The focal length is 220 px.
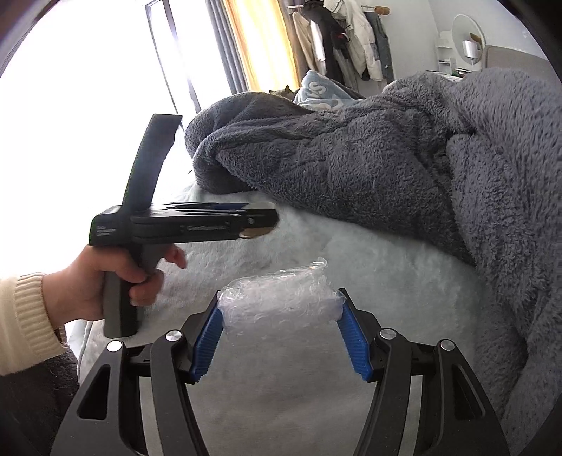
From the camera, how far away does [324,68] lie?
1278mm

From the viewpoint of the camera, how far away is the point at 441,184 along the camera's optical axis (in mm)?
189

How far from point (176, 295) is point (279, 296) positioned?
6.23 inches

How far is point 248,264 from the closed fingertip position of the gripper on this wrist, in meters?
0.110

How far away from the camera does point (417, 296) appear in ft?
0.517

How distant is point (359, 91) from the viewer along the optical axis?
164.8 centimetres

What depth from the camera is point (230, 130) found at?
31.4cm

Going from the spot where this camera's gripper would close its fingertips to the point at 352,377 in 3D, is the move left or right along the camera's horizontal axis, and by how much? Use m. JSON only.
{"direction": "right", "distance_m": 0.049}

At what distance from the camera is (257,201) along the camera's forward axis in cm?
35.2

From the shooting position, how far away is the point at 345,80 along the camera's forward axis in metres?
1.391

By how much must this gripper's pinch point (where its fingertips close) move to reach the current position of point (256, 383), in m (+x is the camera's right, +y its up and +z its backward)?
(-0.019, -0.070, -0.001)

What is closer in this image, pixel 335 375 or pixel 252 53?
pixel 335 375

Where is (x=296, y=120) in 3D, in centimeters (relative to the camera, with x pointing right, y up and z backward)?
(2.8, 20.8, -34.7)

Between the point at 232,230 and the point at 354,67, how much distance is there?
6.874ft

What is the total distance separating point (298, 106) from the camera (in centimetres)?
40.6

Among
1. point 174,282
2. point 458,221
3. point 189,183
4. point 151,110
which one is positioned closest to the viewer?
point 458,221

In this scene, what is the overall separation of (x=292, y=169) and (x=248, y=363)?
0.231 m

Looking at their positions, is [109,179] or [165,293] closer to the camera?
[165,293]

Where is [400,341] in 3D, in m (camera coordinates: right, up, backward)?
(0.045, -0.040, -0.066)

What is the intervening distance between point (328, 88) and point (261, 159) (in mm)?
489

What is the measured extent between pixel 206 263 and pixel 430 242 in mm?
259

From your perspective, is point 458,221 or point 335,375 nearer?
point 335,375

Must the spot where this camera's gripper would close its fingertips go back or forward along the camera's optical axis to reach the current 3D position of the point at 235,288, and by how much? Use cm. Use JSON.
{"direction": "back", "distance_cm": 2.0}

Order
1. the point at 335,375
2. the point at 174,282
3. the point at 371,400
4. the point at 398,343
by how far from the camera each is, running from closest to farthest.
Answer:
the point at 398,343, the point at 371,400, the point at 335,375, the point at 174,282

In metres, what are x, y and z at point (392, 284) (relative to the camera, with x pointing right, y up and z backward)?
(0.102, -0.044, -0.175)

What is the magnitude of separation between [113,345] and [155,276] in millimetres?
118

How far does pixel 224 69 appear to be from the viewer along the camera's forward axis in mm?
1426
